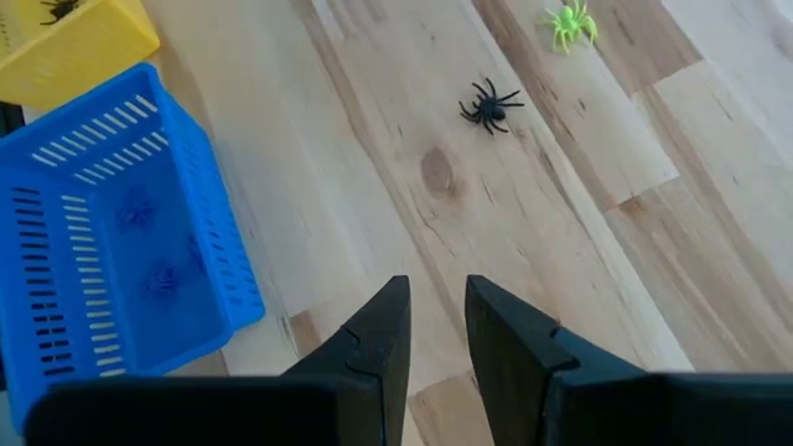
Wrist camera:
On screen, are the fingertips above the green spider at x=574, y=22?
No.

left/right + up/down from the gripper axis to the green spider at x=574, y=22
Right 0.086 meters, then up 0.082 meters.

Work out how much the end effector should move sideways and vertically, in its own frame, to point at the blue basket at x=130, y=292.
Left 0.179 meters, then down 0.071 meters.

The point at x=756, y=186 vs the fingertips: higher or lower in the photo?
Higher.

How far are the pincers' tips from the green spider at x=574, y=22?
0.197 meters.

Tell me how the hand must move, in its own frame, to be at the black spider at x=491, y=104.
Right 0.039 meters, then up 0.039 meters, then forward 0.141 meters.

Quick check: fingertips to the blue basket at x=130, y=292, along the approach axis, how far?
0.119 meters.

